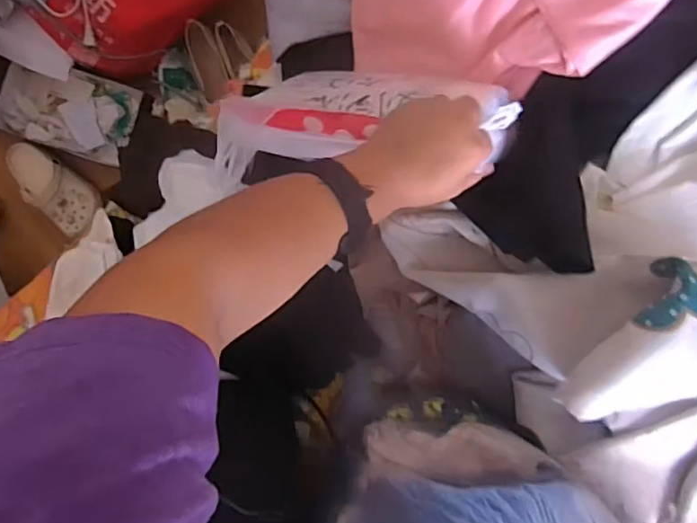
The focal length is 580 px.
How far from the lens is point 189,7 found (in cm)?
103.0

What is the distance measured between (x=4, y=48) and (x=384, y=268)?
0.906 m

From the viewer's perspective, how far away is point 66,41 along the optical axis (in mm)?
1013

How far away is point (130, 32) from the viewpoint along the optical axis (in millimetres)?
1024

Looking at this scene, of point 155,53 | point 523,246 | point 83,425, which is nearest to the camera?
point 83,425

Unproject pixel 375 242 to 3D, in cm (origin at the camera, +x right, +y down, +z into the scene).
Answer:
(2.8, -2.4, 64.3)

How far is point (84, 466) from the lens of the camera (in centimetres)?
16.1

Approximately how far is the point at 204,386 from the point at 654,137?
18.74 inches

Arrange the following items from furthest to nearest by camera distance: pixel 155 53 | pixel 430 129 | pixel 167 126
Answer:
pixel 155 53
pixel 167 126
pixel 430 129

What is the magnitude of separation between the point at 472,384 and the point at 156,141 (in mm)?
484

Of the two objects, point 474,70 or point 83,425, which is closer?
point 83,425

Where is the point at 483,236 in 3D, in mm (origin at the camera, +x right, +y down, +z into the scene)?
(125, -26, 560)

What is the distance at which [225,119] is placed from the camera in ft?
1.664

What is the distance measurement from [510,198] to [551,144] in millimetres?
59

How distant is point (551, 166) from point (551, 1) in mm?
149

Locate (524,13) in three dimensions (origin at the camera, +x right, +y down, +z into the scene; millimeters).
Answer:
(163, -234, 537)

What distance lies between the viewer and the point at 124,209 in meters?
0.740

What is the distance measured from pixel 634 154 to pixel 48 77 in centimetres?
105.7

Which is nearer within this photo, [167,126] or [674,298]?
[674,298]

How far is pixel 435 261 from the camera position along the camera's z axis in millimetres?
609

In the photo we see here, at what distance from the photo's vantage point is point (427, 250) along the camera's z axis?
0.607 metres

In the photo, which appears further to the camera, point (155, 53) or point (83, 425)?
point (155, 53)

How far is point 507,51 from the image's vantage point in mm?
550
